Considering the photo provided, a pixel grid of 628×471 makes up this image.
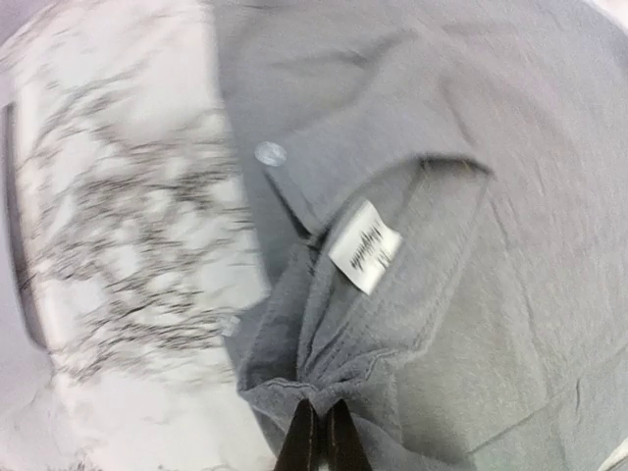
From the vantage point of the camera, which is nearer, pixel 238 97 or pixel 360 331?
pixel 360 331

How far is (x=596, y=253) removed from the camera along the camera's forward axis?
0.174m

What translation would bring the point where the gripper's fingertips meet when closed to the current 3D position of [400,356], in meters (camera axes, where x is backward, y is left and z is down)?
(-0.079, -0.044, 0.010)

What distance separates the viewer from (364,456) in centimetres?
6.2

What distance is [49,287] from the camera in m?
0.190

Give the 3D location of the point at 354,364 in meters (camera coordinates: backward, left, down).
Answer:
(-0.161, -0.018, 0.063)

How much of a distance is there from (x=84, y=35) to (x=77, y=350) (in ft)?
0.892

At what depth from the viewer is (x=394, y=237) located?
18.0 cm

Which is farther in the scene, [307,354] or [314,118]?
[314,118]

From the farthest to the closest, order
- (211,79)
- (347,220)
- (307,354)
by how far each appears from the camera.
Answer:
1. (211,79)
2. (347,220)
3. (307,354)

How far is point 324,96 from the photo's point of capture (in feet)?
0.628

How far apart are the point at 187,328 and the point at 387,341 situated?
0.116 metres

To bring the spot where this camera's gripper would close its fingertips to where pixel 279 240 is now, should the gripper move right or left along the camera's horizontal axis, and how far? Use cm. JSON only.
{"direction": "left", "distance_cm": 2.4}

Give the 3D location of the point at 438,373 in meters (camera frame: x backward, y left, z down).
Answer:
(-0.173, -0.068, 0.076)

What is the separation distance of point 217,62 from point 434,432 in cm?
27.8

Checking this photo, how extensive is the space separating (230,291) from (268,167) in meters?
0.075

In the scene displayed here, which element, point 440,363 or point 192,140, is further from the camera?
point 192,140

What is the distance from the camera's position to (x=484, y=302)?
17.6 cm

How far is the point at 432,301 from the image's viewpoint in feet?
0.577

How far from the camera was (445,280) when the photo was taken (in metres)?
0.177

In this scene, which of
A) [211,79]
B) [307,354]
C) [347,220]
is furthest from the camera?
[211,79]

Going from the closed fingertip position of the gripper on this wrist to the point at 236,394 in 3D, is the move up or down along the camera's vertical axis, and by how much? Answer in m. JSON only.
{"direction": "down", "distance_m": 0.038}

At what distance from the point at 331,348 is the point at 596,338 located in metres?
0.187

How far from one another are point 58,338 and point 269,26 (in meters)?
0.276

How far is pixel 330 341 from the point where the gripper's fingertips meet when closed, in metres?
0.067

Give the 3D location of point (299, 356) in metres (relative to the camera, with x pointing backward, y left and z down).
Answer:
(-0.153, 0.010, 0.055)

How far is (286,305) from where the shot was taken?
0.165m
